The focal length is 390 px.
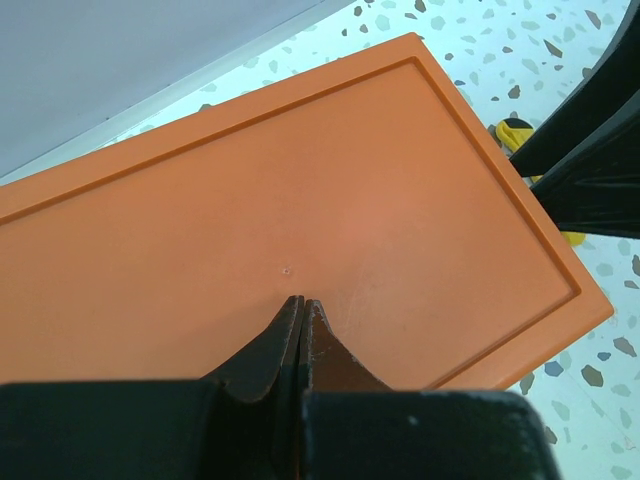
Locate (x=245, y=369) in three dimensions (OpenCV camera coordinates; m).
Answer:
(-0.017, 0.026, 0.081)

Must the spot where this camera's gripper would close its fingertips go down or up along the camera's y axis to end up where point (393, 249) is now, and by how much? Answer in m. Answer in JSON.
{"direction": "up", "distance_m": 0.022}

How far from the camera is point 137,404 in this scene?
1.28 inches

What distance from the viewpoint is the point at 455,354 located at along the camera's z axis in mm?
152

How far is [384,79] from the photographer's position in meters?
0.186

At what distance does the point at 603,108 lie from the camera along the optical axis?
20.9 cm

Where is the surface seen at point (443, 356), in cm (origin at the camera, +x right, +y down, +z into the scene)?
(4.5, 4.4, 15.1)

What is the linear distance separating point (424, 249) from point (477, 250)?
2.3 centimetres

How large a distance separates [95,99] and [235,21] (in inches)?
5.59

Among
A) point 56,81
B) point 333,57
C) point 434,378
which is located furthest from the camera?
point 333,57

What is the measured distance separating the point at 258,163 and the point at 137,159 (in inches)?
1.91

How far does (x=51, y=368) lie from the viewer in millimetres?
135

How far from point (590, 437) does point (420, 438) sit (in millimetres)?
348

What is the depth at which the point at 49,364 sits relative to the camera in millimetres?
135

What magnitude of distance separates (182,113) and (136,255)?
0.225 m

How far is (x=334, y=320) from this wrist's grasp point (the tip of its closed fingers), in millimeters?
13

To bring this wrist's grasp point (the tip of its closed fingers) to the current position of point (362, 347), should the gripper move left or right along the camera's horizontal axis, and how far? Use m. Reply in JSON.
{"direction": "right", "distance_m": 0.022}

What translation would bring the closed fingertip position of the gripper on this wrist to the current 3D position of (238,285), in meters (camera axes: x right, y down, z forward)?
(-0.026, -0.008, 0.003)

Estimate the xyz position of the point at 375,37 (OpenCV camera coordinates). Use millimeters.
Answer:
(48, -203, 382)

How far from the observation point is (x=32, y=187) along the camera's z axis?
14.8 centimetres

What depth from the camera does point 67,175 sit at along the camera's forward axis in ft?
0.496

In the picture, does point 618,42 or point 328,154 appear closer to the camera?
point 328,154

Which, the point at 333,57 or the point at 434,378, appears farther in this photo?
the point at 333,57

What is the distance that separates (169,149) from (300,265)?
0.072 m

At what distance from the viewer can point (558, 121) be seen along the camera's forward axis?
22.0cm

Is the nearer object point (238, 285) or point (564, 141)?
point (238, 285)

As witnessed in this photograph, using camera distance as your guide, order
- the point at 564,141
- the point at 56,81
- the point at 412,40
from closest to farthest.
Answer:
the point at 412,40 < the point at 564,141 < the point at 56,81
